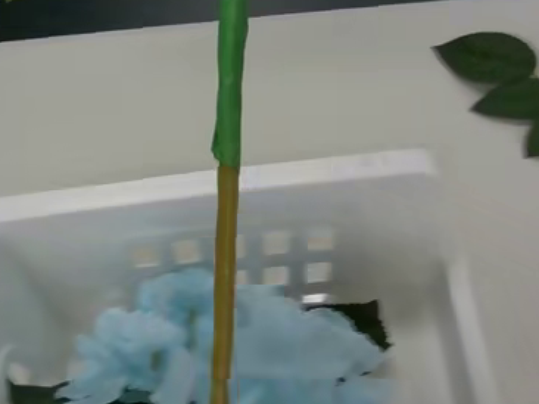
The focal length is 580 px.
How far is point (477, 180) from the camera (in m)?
0.405
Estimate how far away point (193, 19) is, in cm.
147.9
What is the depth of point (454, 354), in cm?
33.6
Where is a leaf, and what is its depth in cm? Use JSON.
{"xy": [477, 56], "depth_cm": 43.7}
